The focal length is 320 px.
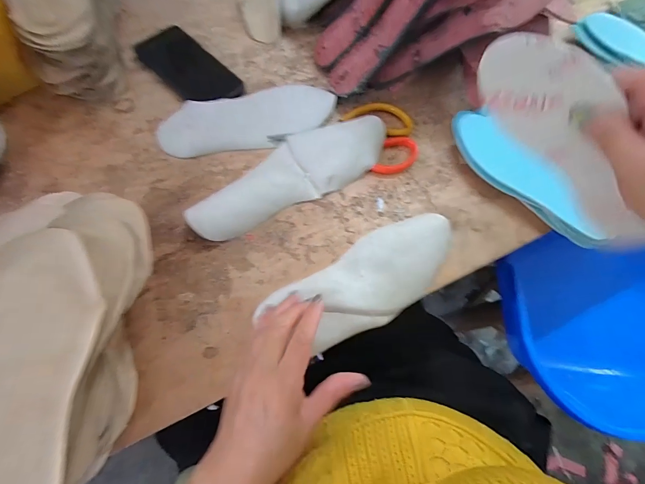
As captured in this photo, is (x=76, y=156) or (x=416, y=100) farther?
(x=416, y=100)

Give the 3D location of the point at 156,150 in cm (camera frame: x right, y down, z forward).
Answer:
(-21.3, -11.7, 40.7)

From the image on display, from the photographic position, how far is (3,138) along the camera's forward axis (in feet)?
1.277

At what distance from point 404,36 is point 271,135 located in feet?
0.684

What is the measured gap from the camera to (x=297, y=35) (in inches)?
19.75

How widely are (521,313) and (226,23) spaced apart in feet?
2.042

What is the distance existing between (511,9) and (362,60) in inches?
7.20

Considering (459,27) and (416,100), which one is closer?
(459,27)

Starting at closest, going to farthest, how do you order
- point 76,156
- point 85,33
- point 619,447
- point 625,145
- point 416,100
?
point 625,145, point 85,33, point 76,156, point 416,100, point 619,447

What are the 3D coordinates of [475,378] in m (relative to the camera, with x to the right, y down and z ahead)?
(0.202, 0.180, 0.419)

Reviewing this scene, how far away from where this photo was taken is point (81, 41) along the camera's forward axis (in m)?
0.357

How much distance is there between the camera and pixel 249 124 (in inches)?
16.40

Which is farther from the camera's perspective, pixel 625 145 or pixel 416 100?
pixel 416 100

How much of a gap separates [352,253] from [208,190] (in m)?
0.194

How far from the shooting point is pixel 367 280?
35.2 centimetres

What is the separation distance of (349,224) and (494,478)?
262 millimetres

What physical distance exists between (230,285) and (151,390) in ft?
0.396

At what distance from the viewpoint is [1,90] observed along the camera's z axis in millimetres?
422

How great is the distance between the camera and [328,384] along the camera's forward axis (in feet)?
0.883

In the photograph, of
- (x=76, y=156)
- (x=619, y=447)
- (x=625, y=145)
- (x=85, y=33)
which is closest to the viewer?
(x=625, y=145)

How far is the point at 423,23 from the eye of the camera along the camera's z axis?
0.388m

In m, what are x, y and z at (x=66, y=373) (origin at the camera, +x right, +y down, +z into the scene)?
(-0.196, 0.101, 0.243)

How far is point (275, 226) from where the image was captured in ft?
1.235
